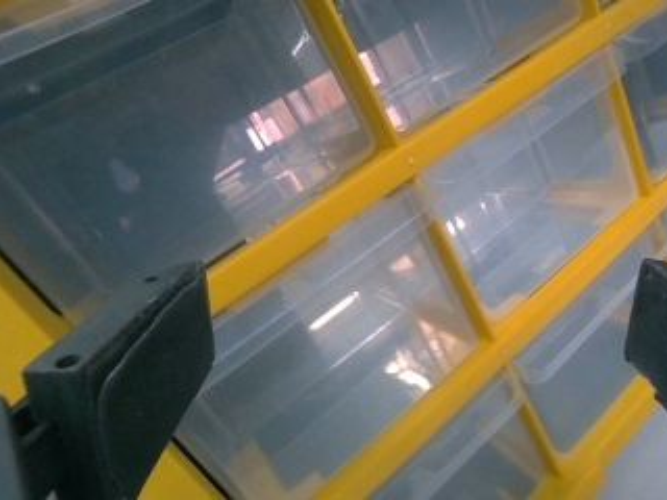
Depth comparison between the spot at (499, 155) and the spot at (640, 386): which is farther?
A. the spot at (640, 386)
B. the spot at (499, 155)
A
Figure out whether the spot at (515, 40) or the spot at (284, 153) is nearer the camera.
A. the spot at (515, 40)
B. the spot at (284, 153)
B
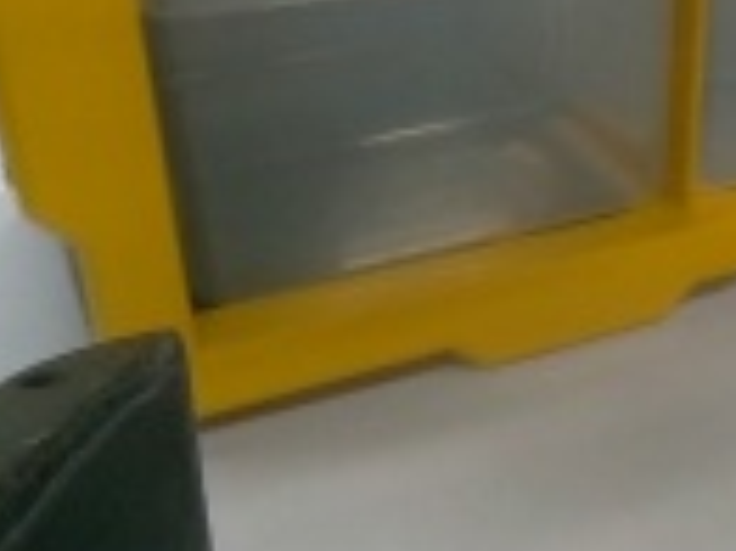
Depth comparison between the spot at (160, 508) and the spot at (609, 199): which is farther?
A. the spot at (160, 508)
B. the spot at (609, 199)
B
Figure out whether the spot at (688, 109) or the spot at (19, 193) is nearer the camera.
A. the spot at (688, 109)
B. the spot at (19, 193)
B
